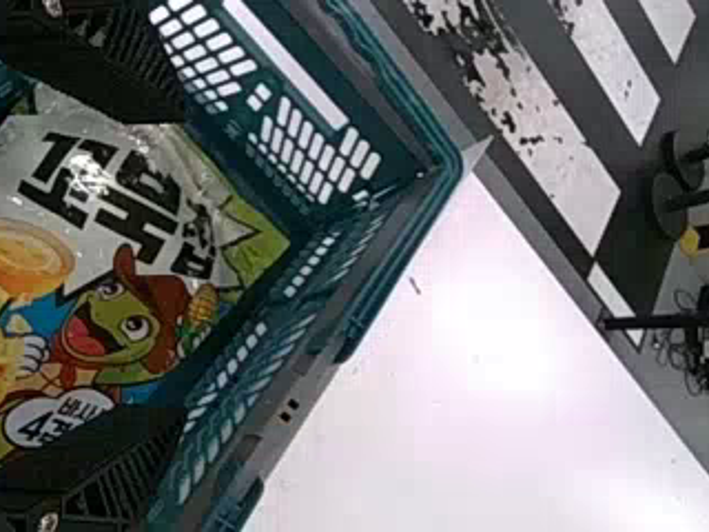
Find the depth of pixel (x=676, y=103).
roughly 8.1 ft
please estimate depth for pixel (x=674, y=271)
roughly 7.2 ft
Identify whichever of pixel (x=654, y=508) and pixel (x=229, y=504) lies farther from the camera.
pixel (x=654, y=508)
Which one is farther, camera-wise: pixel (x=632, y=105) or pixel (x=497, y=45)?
pixel (x=632, y=105)
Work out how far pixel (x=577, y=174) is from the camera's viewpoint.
roughly 6.2 ft
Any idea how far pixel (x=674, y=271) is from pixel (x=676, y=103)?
roughly 3.1 ft
